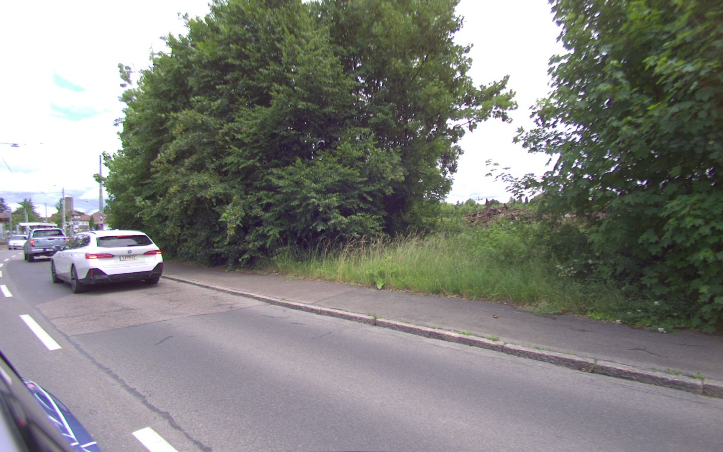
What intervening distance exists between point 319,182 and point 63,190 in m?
89.8

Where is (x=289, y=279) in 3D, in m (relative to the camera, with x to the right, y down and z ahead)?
(-1.75, 1.40, 9.95)

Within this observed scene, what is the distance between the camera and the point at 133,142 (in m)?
18.6

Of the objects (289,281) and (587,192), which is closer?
(587,192)

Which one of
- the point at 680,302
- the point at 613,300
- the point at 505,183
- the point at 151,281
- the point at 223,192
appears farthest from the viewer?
the point at 223,192

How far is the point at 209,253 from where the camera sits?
505 inches

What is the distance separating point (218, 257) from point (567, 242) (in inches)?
428

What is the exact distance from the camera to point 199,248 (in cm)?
1328

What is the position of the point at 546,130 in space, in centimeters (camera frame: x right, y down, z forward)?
(396, -190, 782)

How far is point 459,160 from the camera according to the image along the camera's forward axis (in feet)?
66.4

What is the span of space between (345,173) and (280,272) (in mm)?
3296

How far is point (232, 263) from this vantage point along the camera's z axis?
1204cm

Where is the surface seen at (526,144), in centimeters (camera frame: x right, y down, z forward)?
(352, -161, 776)

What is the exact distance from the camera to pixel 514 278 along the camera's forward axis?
671 centimetres

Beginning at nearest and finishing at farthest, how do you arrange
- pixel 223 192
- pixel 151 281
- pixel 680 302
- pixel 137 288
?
pixel 680 302 < pixel 151 281 < pixel 137 288 < pixel 223 192

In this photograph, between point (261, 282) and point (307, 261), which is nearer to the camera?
point (261, 282)

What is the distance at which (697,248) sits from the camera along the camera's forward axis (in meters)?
4.86

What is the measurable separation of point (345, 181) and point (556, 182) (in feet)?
18.8

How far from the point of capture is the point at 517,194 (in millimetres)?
7130

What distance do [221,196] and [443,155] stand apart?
1183cm

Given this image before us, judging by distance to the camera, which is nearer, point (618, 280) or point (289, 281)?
point (618, 280)

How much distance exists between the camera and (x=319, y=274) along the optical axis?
9764 millimetres

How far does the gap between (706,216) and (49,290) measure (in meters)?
13.5
